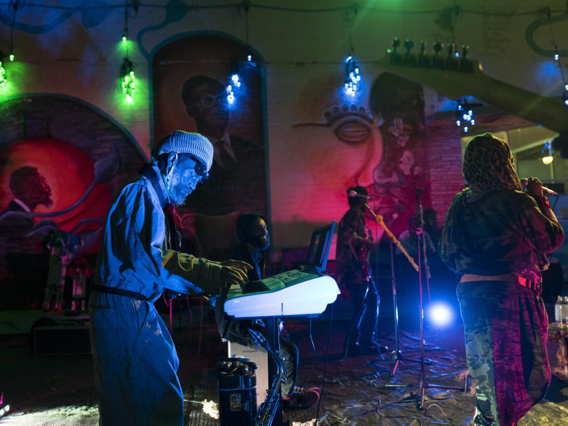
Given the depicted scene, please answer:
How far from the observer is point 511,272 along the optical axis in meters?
2.57

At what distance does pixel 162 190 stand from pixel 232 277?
0.61 m

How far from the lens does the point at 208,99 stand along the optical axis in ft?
34.8

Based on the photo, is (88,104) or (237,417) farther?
(88,104)

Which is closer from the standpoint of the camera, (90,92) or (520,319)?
(520,319)

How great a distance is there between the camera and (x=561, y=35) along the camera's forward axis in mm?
11404

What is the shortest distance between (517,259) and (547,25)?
463 inches

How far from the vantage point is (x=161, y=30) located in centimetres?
1066

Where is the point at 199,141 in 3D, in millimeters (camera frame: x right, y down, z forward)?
(-449, -380, 2251)

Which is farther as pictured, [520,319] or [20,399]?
[20,399]

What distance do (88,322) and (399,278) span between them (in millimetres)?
6156

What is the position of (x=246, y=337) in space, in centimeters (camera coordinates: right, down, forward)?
(-29, 94, 322)

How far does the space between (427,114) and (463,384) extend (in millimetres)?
7925

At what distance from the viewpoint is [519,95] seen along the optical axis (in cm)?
1103

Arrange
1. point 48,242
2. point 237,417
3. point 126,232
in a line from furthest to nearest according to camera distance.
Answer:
point 48,242
point 237,417
point 126,232

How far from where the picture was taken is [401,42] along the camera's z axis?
1116 cm

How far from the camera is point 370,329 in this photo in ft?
19.3

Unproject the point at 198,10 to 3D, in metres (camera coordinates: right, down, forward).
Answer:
(-2.16, -5.13, 10.73)

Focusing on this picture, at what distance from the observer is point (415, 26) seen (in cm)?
1115

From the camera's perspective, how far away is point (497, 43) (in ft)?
36.9

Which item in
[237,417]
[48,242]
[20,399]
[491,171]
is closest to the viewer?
[237,417]

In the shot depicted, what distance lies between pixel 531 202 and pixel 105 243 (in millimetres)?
2441

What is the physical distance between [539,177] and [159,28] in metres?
11.5
